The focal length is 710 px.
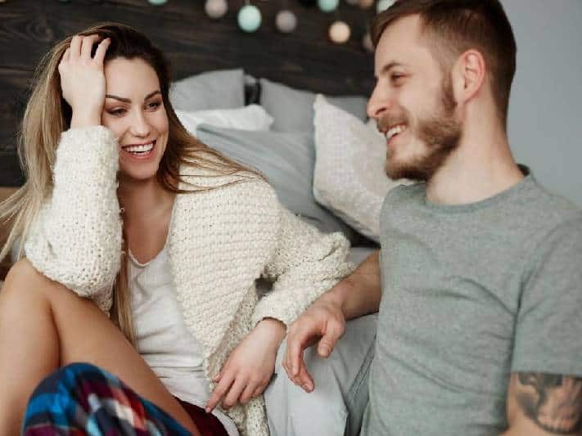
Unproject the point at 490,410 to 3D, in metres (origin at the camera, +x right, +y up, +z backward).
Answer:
(0.24, -0.23, -0.86)

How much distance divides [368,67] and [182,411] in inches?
85.9

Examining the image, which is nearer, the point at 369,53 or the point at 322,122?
the point at 322,122

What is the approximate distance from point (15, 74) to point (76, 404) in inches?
68.5

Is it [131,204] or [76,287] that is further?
[131,204]

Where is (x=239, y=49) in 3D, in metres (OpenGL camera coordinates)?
(-0.20, 0.64, -2.70)

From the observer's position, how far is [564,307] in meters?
0.76

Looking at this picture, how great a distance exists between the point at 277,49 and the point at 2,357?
1.98 m

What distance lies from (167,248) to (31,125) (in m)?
0.36

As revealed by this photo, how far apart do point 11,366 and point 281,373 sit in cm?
43

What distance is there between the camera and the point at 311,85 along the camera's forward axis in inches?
113

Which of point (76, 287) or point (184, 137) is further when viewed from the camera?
point (184, 137)

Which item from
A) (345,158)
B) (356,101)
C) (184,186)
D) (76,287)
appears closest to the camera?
(76,287)

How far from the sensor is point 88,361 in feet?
3.61

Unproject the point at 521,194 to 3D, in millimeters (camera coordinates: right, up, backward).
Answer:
(281, 29, -871)

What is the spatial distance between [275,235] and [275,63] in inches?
61.6

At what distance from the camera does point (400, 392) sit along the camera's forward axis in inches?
37.3

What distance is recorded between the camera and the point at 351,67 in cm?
299

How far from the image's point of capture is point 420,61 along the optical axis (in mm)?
952

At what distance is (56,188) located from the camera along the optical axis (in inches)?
45.9

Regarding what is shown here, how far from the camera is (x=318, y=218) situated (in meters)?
2.05

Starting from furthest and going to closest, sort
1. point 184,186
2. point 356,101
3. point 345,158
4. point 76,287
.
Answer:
point 356,101
point 345,158
point 184,186
point 76,287

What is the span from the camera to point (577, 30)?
118 inches
